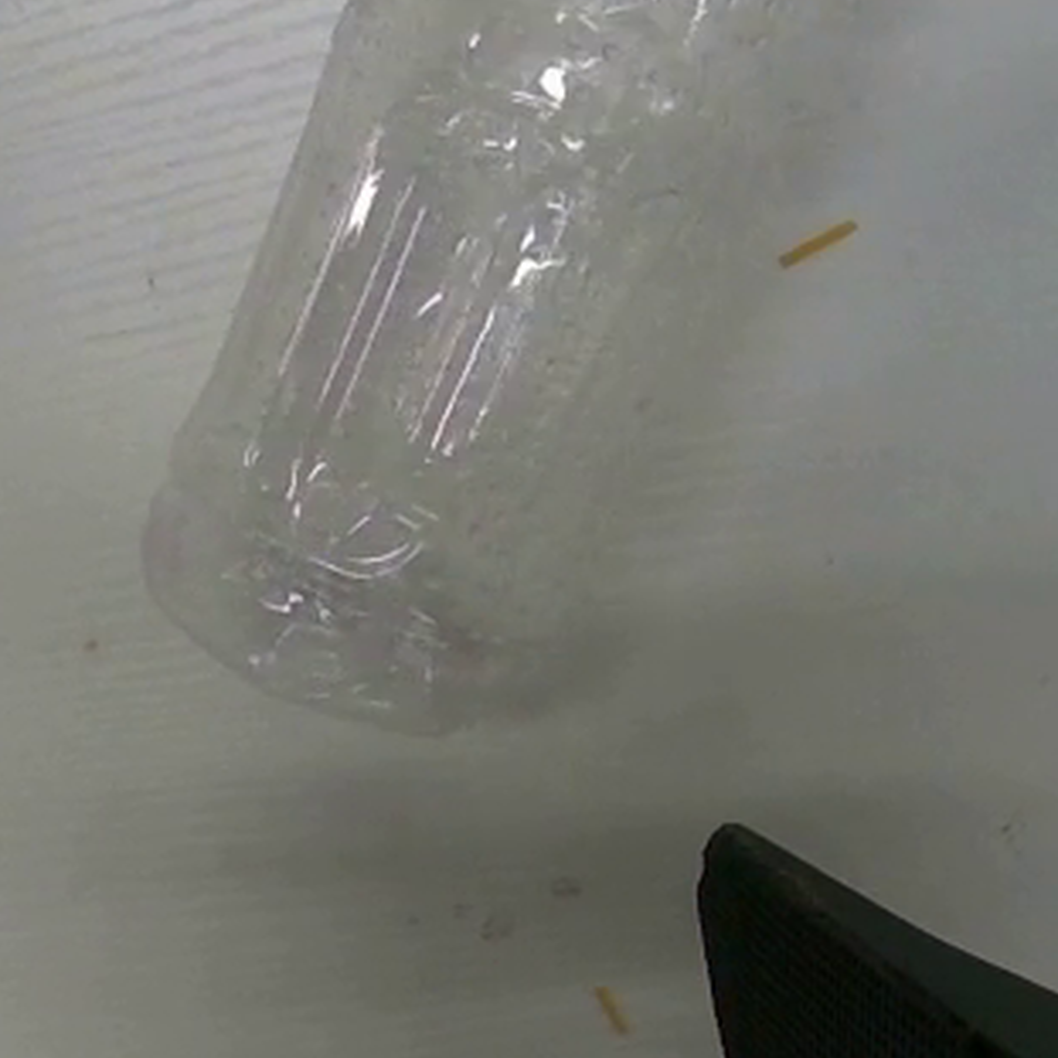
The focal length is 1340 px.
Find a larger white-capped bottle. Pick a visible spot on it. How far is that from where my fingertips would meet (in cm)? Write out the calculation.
Where the fingertips would meet: at (301, 856), depth ~ 14.9 cm
Larger white-capped bottle: at (369, 535), depth ~ 23.1 cm
Ahead = object depth - fingertip depth = 23.1 - 14.9 = 8.2 cm
Right of the fingertips ~ 0.8 cm
Down from the fingertips ~ -4.6 cm
Distance = sqrt(ahead**2 + right**2 + down**2) = sqrt(8.2**2 + 0.8**2 + (-4.6)**2) = 9.4 cm
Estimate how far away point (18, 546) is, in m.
0.241
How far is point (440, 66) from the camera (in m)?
0.206
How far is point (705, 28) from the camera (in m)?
0.199
